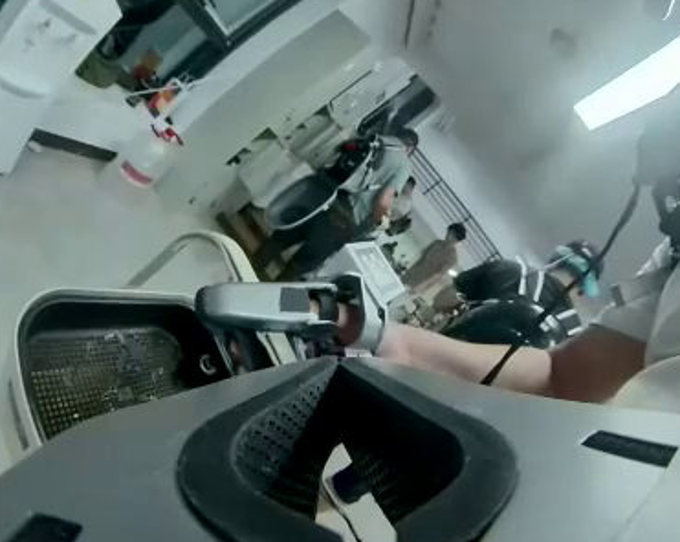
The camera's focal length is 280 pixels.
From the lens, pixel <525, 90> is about 1.9 m away.
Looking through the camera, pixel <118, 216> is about 1.3 m away.
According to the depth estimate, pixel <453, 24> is 1.9 m from the camera.
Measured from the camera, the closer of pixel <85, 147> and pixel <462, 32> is pixel <85, 147>.
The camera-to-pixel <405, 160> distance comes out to 1.8 m.
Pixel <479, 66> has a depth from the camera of 2.1 m.
